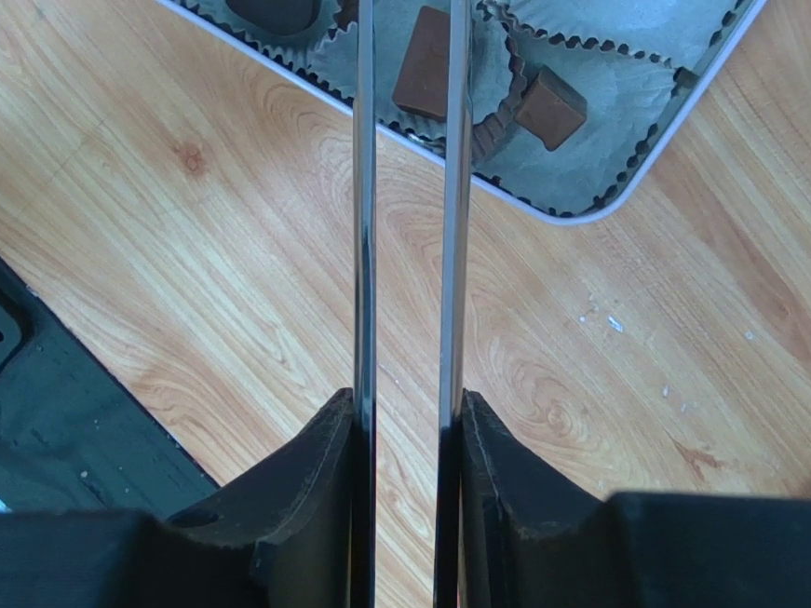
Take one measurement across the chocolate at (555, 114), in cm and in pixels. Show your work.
Real size ≈ 2.0 cm
Opposite edges: (528, 90), (574, 131)
Apparent size = √((574 − 528)² + (131 − 90)²) = 62 px
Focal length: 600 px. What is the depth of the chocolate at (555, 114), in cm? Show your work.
Depth = focal length × real size / apparent size = 600 × 2.0 / 62 = 19.4 cm
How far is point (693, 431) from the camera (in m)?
0.265
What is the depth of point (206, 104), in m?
0.258
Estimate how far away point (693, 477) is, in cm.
27.1
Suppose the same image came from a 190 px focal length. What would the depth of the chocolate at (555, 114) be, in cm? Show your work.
Depth = focal length × real size / apparent size = 190 × 2.0 / 62 = 6.1 cm
